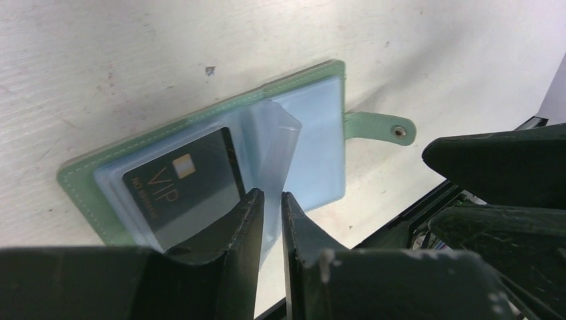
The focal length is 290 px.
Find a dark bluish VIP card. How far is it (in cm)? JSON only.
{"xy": [191, 176], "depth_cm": 14.3}
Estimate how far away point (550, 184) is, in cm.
13.0
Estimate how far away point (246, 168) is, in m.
0.17
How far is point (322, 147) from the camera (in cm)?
19.3
